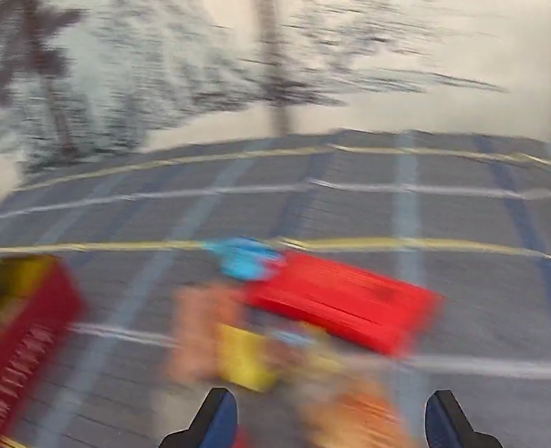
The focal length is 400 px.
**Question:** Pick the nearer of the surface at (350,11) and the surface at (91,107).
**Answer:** The surface at (350,11)

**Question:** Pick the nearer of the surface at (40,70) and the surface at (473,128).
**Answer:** The surface at (473,128)

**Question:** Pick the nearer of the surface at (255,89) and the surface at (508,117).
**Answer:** The surface at (508,117)

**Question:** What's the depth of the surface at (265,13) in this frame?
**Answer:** Around 62.1 centimeters

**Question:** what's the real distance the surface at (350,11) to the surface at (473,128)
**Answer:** Around 28.2 centimeters

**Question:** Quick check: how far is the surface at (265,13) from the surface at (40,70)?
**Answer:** Around 50.7 centimeters

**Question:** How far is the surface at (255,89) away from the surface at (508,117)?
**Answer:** Around 44.2 centimeters

